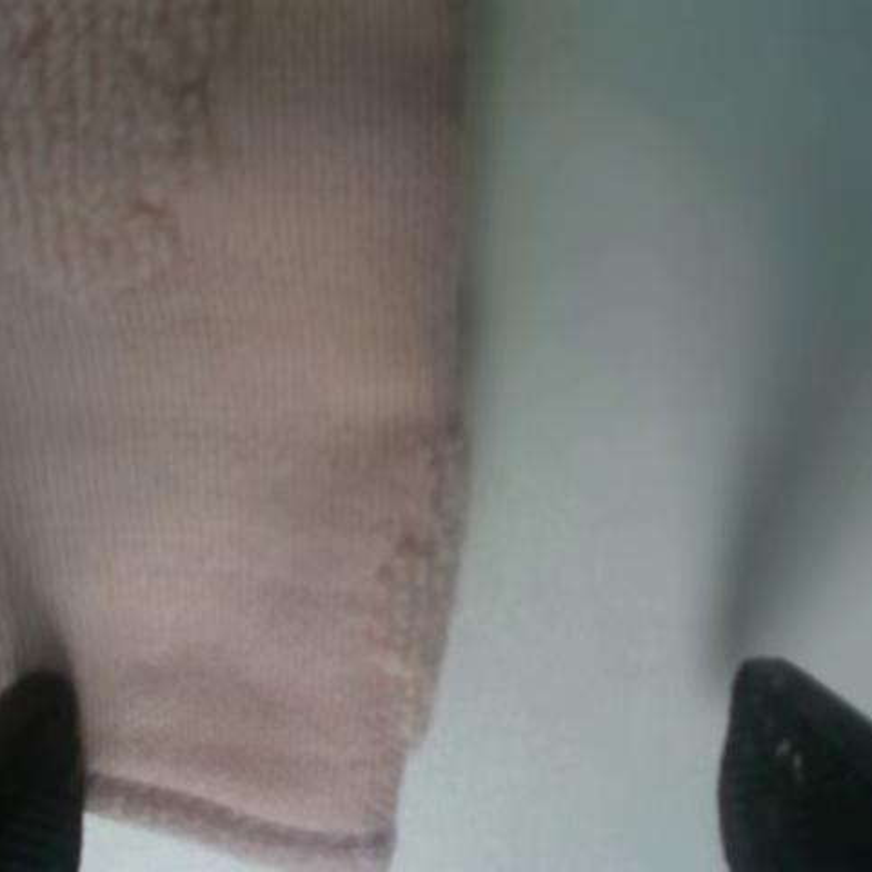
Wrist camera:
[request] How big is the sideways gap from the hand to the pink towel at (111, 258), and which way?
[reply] 0.026 m to the left.
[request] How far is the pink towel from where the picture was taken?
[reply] About 0.101 m.
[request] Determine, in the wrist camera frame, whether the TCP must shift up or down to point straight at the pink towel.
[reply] That's a move up.
